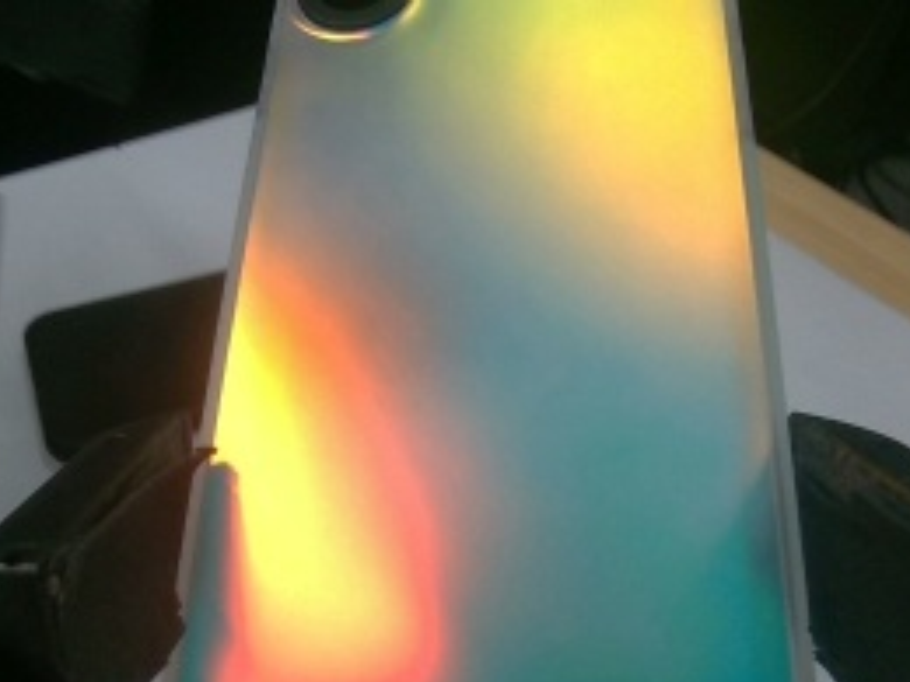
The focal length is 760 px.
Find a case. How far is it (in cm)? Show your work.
Position in the image: (505, 435)
Opposite edges: (208, 417), (785, 417)
Size in the image = 785 - 208 = 577 px
Actual size ≈ 6.7 cm
Distance = focal length × actual size / size in the image = 760 × 6.7 / 577 = 8.8 cm
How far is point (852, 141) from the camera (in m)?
1.45
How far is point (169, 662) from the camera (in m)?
0.08
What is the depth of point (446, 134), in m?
0.10
